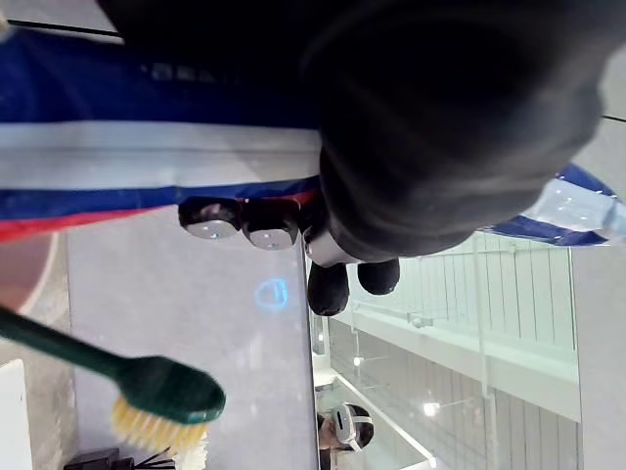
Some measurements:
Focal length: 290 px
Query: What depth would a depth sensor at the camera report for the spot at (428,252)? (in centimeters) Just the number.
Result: 7.9
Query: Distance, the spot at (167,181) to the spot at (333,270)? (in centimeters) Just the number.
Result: 7.5
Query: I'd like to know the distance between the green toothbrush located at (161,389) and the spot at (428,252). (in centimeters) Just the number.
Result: 7.0
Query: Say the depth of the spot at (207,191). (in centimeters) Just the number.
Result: 6.8
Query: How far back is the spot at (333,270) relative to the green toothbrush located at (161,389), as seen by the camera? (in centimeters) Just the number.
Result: 6.2
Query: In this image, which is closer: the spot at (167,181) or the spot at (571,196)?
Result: spot at (167,181)
